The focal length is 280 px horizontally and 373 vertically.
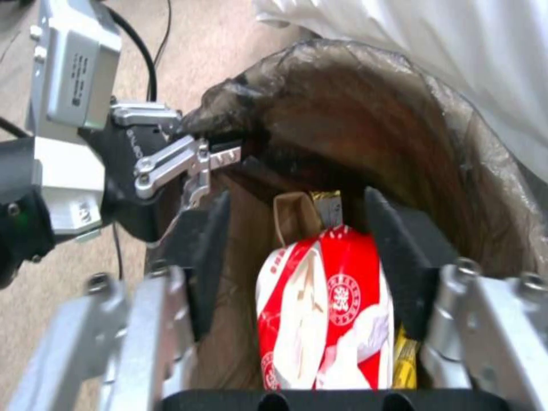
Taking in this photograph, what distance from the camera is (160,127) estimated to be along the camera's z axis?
6.99 inches

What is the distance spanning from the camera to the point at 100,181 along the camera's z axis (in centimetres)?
14.6

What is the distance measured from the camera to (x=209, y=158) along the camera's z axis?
0.18 m

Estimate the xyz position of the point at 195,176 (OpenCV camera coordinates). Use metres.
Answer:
(-0.052, -0.014, 0.181)

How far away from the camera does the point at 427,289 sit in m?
0.08

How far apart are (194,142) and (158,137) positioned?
0.02m

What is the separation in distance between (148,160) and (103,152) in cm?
2.4

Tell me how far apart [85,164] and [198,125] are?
6.4 cm

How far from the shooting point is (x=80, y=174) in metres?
0.14

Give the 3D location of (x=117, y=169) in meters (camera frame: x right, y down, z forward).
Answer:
(-0.087, -0.015, 0.154)

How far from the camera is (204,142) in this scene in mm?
181

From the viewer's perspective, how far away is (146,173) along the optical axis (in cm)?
15.3

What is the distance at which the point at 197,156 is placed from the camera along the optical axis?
0.18 m

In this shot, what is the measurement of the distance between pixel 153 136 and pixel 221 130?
1.65 inches
